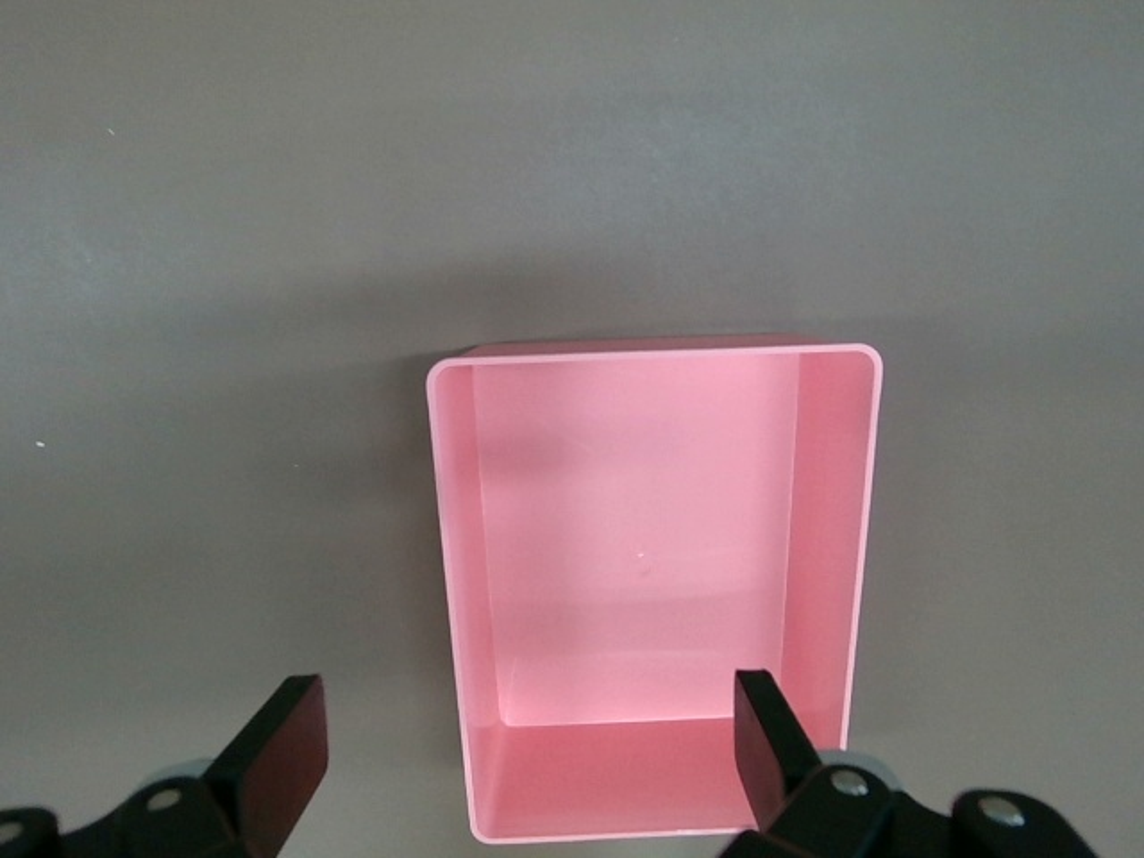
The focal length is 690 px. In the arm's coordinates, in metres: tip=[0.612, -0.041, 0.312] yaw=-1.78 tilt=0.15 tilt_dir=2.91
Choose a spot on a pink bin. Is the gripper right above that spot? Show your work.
Pink bin: pixel (653, 501)
Where the gripper would land: (555, 397)
Offset right in the picture ≈ 0.066 m
Offset up in the picture ≈ -0.076 m
Picture right, in the arm's axes = (cos(yaw), sin(yaw)) = (cos(-1.78), sin(-1.78)) = (-0.208, -0.978)
Picture up, in the arm's axes = (-sin(yaw), cos(yaw)) = (0.978, -0.208)
Move = offset right · picture right + offset up · picture up = 0.066 · (-0.208, -0.978) + (-0.076) · (0.978, -0.208) = (-0.088, -0.049) m
New position = tip + move = (0.612, -0.041) + (-0.088, -0.049) = (0.524, -0.090) m
Length of the move = √((-0.088)² + (-0.049)²) = 0.101 m
Lined up (within 0.02 m)? 0.101 ≥ 0.02, so no
